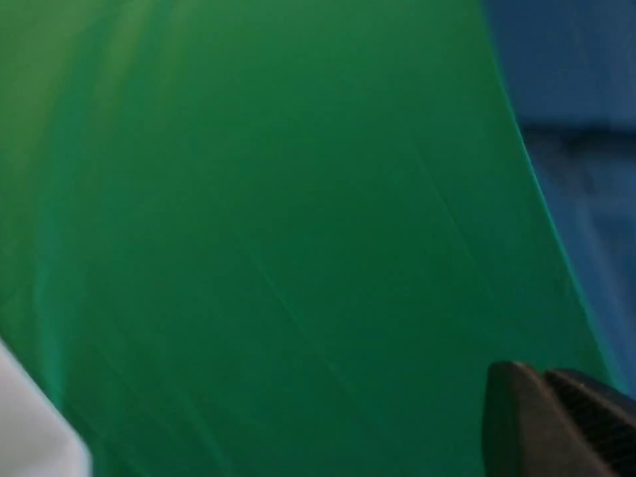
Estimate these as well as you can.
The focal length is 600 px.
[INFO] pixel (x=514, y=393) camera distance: 10.0 centimeters.
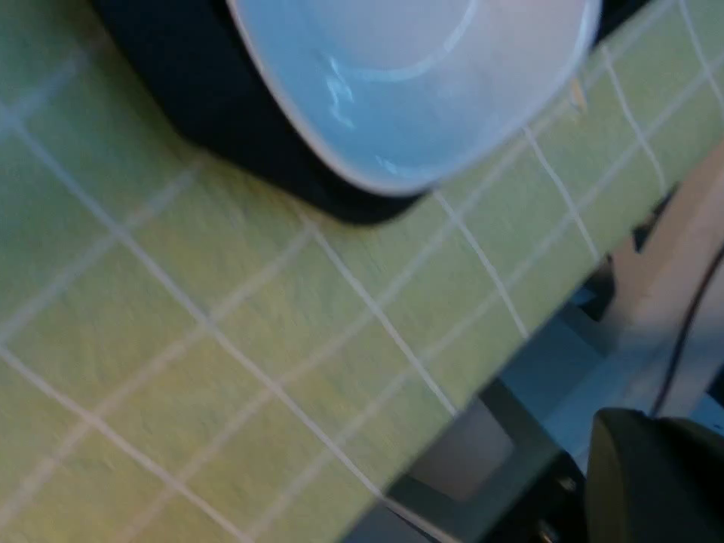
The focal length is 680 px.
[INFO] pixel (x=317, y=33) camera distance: 22.0 centimeters.
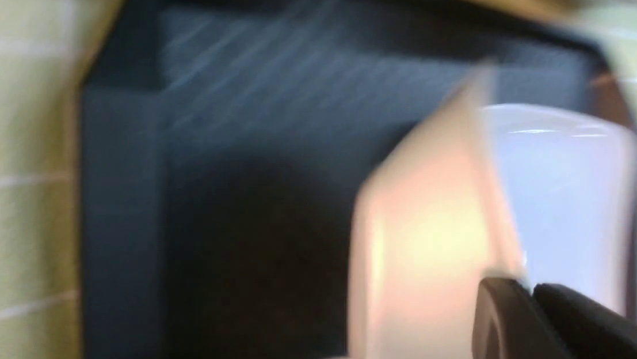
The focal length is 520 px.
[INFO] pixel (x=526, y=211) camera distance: 35.6 centimeters.
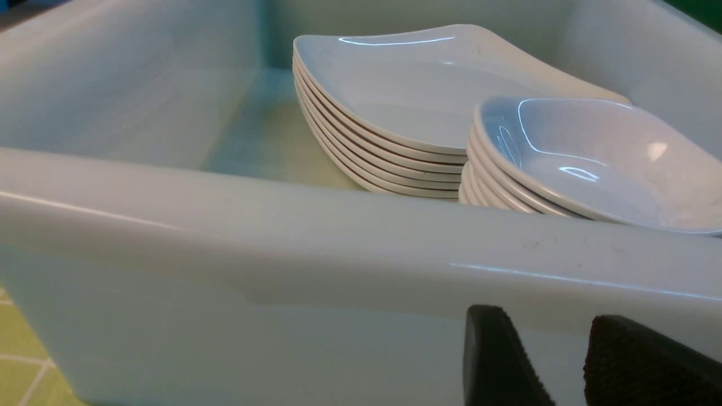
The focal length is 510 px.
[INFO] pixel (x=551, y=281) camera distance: 12.0 centimeters.
